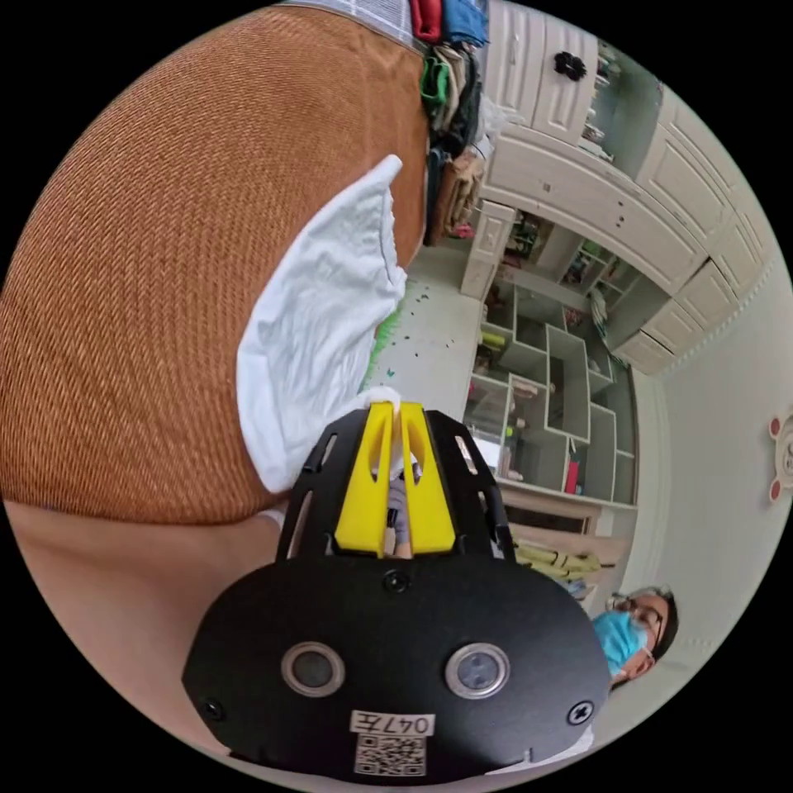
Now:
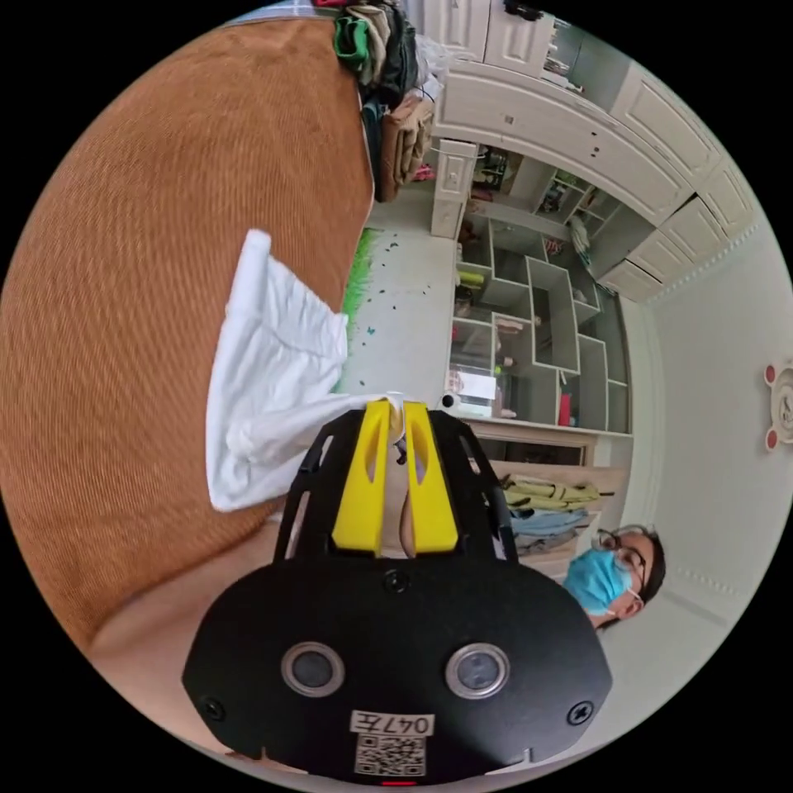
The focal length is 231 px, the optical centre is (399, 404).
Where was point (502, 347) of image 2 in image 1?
[516, 408]
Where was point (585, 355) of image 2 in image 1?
[595, 424]
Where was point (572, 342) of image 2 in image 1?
[584, 411]
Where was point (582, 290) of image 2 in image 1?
[597, 361]
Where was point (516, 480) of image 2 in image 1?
[519, 543]
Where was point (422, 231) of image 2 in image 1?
[452, 289]
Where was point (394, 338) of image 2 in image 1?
[412, 383]
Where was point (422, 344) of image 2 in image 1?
[439, 393]
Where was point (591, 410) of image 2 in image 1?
[598, 480]
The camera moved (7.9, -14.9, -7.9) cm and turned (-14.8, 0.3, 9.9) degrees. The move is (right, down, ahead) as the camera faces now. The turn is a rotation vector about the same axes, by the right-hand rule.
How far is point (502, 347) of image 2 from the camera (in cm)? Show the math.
In image 1: (516, 408)
Lens distortion: too large to triangulate
Depth ≈ 252.5 cm
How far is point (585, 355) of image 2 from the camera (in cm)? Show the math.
In image 1: (595, 424)
Lens distortion: too large to triangulate
Depth ≈ 245.2 cm
